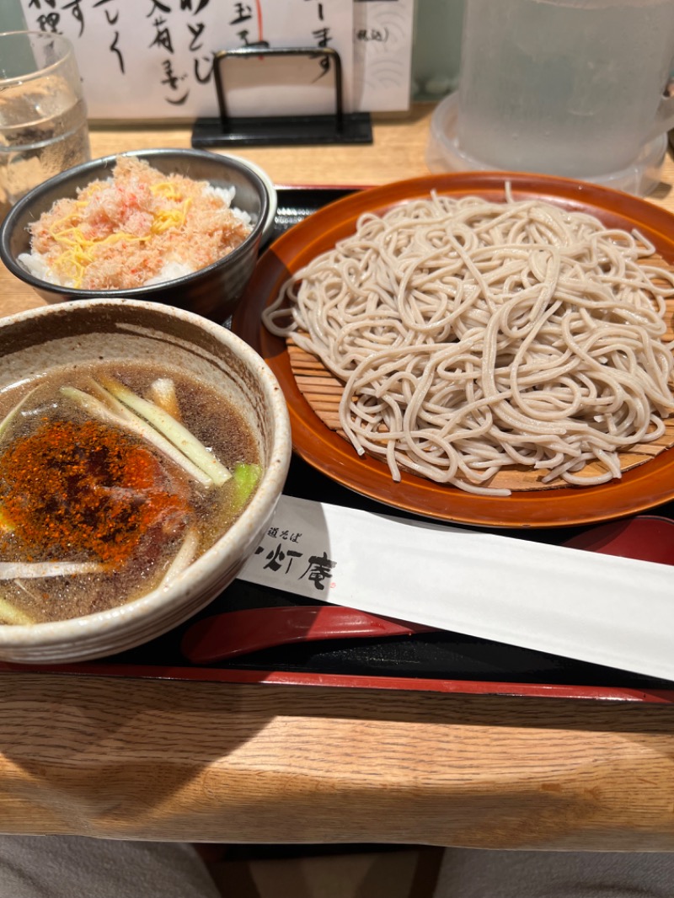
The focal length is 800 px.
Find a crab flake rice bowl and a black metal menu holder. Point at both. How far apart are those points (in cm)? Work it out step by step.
Crab flake rice bowl: at (134, 231), depth ≈ 38.0 cm
Black metal menu holder: at (285, 122), depth ≈ 54.4 cm
Gap across the image ≈ 13.3 cm
Depth gap = 54.4 − 38.0 = 16.4 cm
Straight-line distance = √(gap across the image² + depth gap²) = √(13.3² + 16.4²) = 21.1 cm
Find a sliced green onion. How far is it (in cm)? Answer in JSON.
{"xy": [135, 427], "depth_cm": 30.4}
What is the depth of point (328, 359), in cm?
37.9
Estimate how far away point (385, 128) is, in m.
0.555
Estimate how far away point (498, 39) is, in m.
0.450
